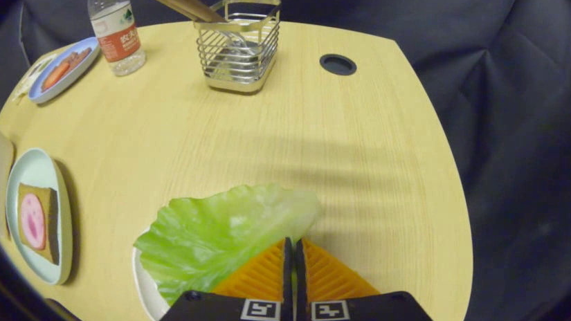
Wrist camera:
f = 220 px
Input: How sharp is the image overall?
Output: Slightly soft and blurry
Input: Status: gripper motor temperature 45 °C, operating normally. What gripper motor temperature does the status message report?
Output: 45 °C
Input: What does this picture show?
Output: A gripper with orange fingers is at a green lettuce leaf on a light wood-coloured table, with plates of food, a bottle and a wire basket around it.
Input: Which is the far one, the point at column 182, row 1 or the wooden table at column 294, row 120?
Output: wooden table
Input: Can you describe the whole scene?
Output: A light wood-coloured table stands against dark fabric, with a green lettuce leaf over a white plate near the orange gripper fingers. On the left are plates holding food, including a slice of bread with a pink topping. A clear bottle with a red and white label and a metal wire basket holding utensils stand toward the back.
